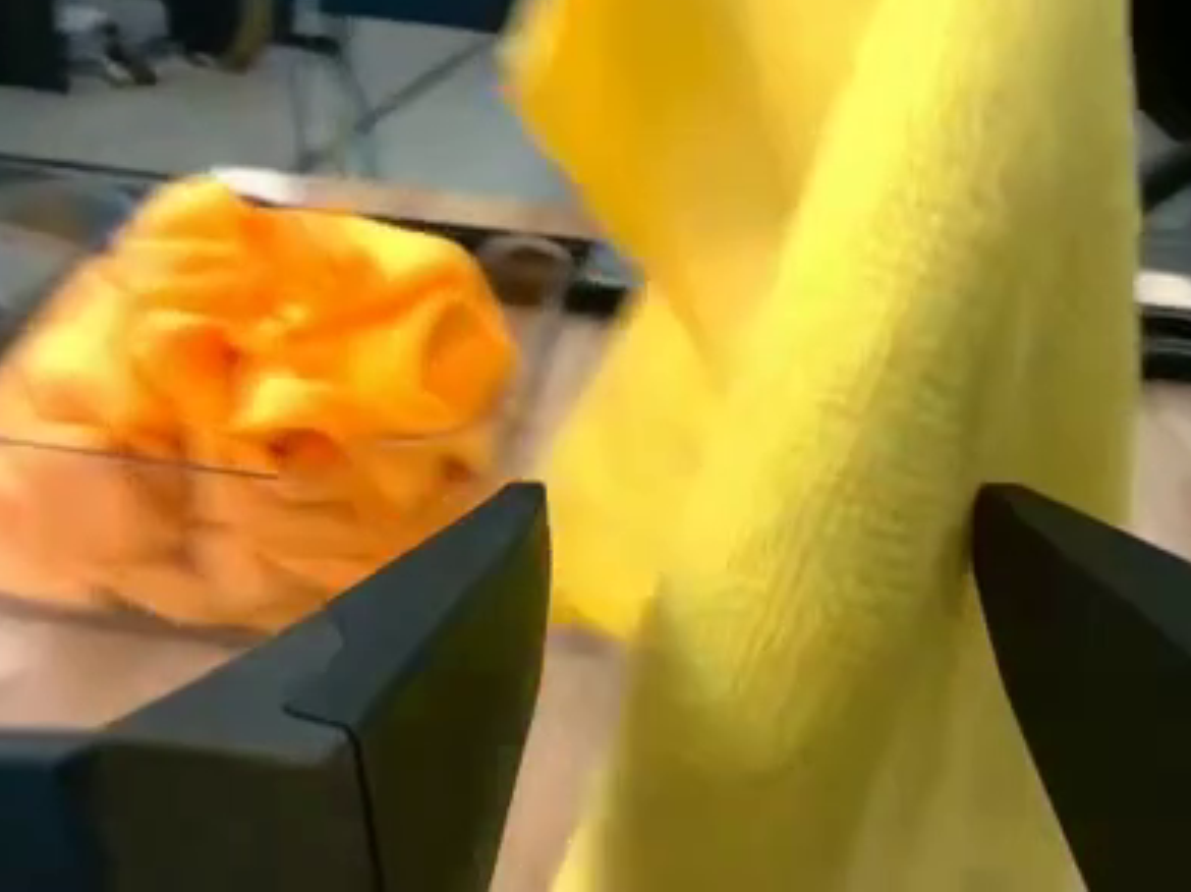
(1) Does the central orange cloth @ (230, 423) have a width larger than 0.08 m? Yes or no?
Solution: yes
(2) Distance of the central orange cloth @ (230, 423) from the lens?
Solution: I'd say 0.302 m.
